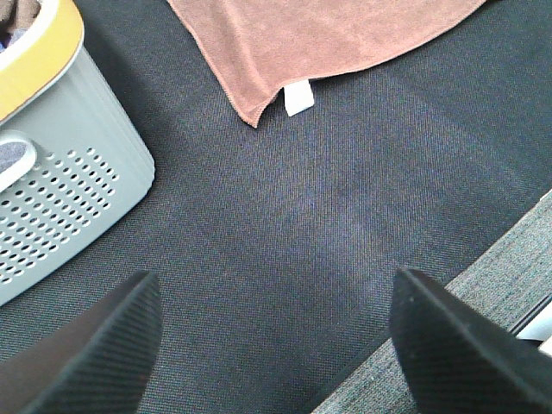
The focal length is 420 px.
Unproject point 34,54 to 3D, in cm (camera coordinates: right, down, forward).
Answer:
(-12.9, -7.2, 23.1)

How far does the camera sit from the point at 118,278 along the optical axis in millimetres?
362

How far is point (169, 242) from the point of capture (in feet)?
1.218

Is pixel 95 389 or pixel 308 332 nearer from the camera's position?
pixel 95 389

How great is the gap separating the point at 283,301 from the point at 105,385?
26.0cm

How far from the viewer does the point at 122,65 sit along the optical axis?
18.80 inches

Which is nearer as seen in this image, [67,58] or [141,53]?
[67,58]

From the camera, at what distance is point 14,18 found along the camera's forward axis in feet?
1.434

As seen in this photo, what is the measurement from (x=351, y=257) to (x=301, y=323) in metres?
0.066

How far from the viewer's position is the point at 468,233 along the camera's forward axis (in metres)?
0.345

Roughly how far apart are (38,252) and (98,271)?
0.168ft

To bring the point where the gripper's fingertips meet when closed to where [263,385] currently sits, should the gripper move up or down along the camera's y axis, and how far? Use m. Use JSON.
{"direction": "down", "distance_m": 0.112}

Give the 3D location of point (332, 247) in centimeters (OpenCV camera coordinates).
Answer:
(4.8, 4.9, 35.2)

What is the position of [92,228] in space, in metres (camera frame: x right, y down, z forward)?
(-0.153, 0.034, 0.360)

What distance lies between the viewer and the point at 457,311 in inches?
3.62

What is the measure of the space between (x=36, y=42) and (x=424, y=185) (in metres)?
0.301

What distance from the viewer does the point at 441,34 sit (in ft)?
1.450

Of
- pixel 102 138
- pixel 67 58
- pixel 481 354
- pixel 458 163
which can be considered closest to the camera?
pixel 481 354

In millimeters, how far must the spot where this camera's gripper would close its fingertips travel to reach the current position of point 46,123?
214

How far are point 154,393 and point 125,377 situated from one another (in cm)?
25.4

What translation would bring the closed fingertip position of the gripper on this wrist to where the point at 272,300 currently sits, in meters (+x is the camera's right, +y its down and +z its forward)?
(-0.002, 0.057, 0.217)

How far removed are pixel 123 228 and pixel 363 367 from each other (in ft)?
0.761

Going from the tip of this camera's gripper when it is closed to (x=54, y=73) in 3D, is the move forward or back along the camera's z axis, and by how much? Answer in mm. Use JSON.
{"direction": "forward", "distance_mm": 124}

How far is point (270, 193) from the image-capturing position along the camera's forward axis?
382 mm

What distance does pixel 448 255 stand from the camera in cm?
33.8

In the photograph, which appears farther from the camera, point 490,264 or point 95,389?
point 490,264

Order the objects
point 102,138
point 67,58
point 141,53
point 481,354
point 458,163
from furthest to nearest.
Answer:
point 141,53 > point 458,163 > point 102,138 > point 67,58 > point 481,354
